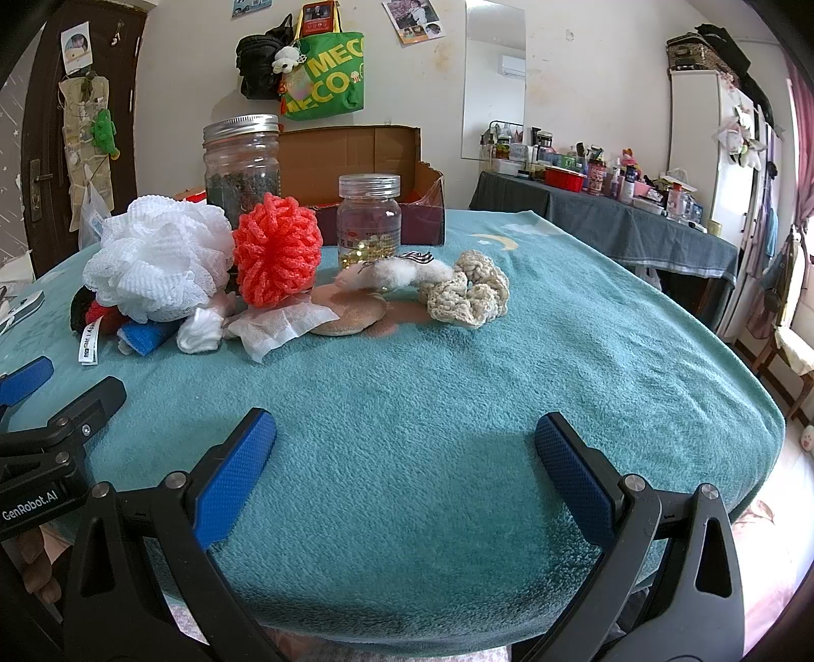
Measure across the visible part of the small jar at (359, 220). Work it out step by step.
Real size ~ 4.3 cm
Edges: (336, 220), (401, 220)
Size in pixels = 401 - 336 = 65 px
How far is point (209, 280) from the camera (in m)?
0.143
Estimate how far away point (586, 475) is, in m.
0.068
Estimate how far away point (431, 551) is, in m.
0.071
